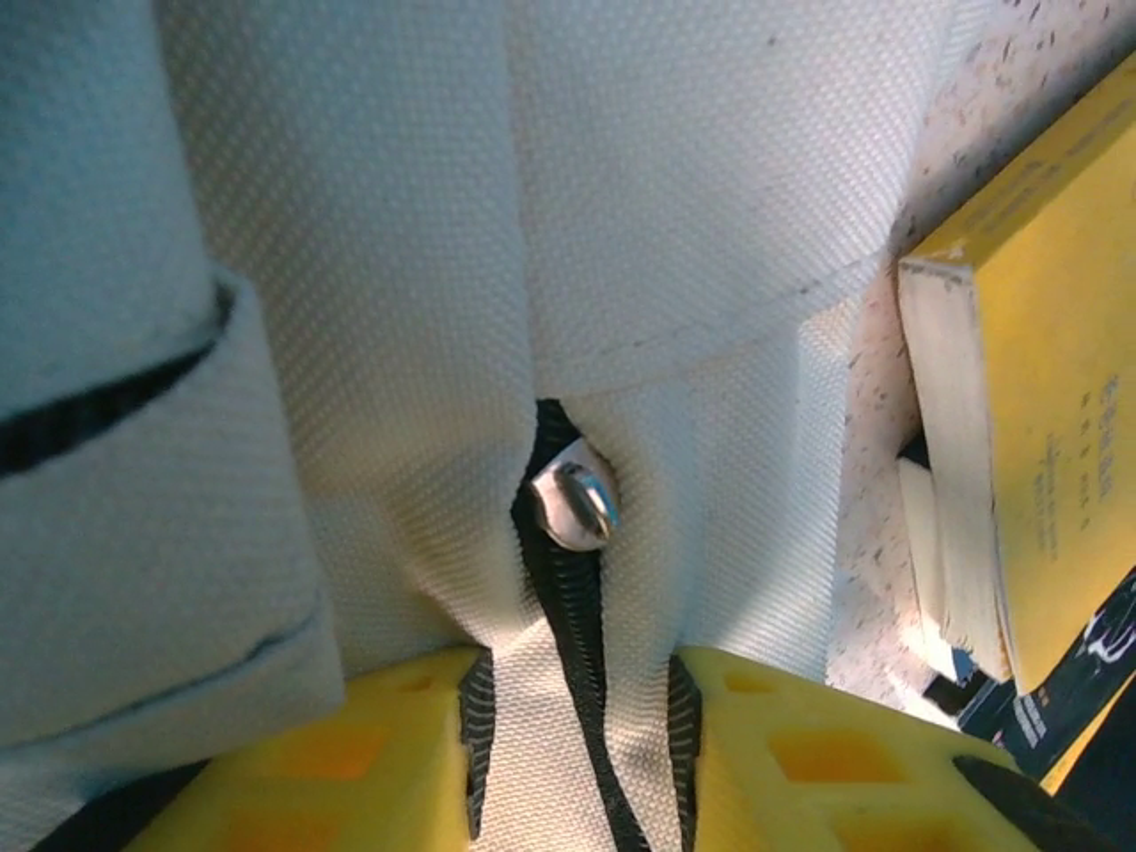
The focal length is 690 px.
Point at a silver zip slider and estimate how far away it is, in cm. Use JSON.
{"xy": [577, 499], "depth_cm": 8.1}
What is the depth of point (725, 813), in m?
0.061
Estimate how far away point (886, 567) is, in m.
0.181
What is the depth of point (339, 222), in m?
0.056
